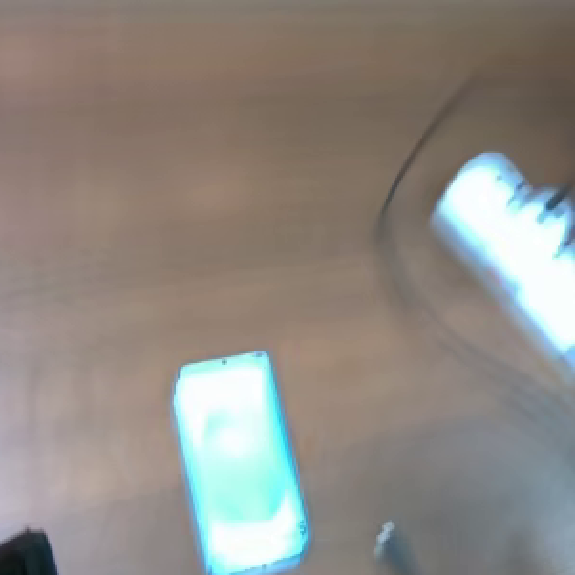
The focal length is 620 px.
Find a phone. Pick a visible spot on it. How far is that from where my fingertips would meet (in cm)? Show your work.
Where the fingertips would meet: pixel (356, 564), depth ≈ 9.5 cm
Phone: pixel (239, 467), depth ≈ 44.4 cm
Forward = object depth − fingertip depth = 44.4 − 9.5 = 34.9 cm
Right of the fingertips ≈ -8.7 cm
Down from the fingertips ≈ 5.3 cm
Straight-line distance = √(forward² + right² + down²) = √(34.9² + (-8.7)² + 5.3²) = 36.4 cm
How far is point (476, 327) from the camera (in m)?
0.53
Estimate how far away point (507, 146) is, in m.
0.60
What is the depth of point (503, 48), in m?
0.63
